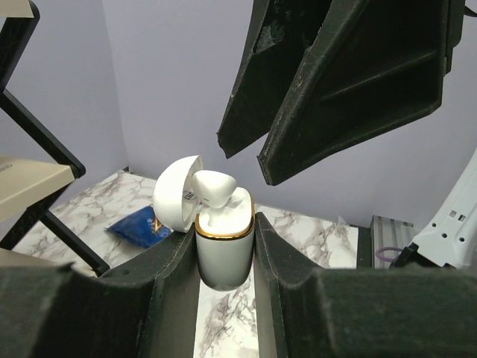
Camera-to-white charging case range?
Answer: 102 millimetres
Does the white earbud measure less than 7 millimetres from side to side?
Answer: no
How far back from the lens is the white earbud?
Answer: 114 millimetres
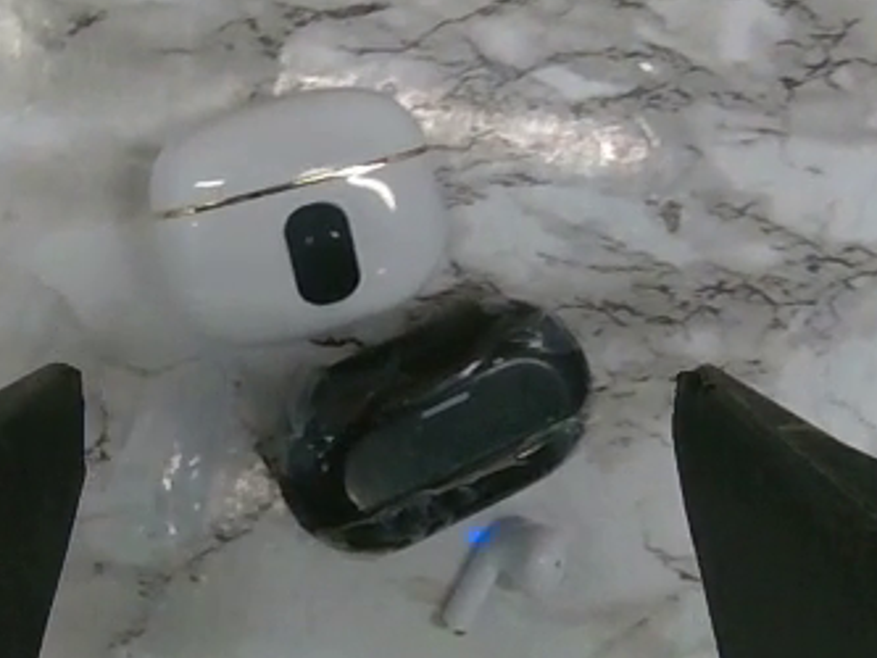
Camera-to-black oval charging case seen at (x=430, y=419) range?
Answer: 197 millimetres
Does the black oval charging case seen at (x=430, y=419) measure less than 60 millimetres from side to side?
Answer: yes
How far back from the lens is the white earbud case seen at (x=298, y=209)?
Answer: 185 millimetres
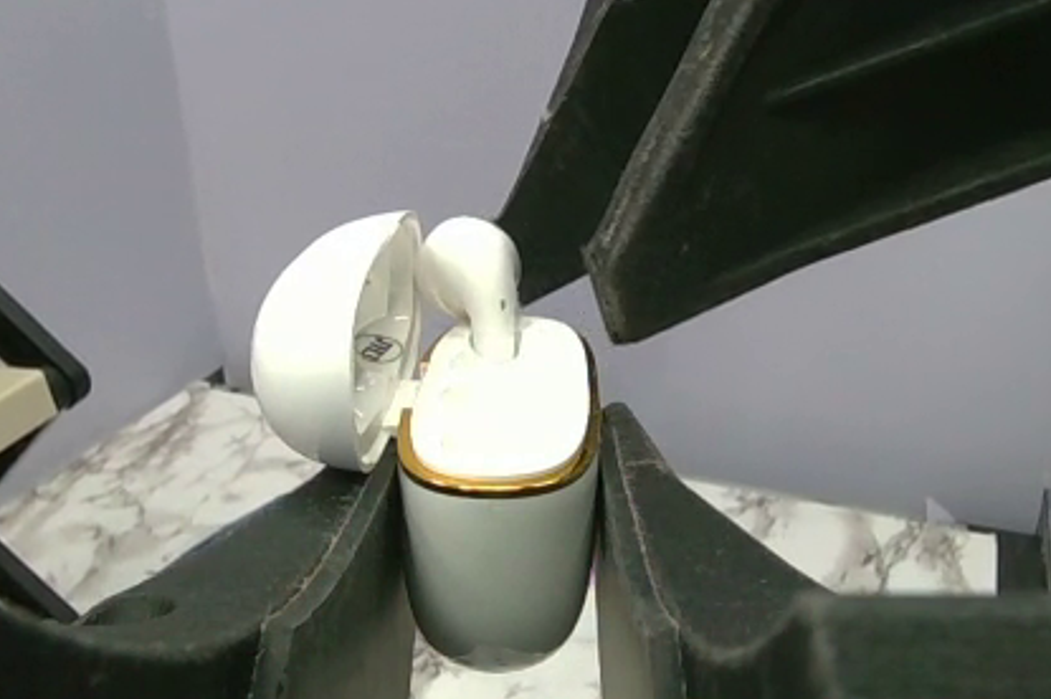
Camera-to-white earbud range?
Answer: 136 millimetres
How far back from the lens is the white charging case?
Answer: 101 millimetres
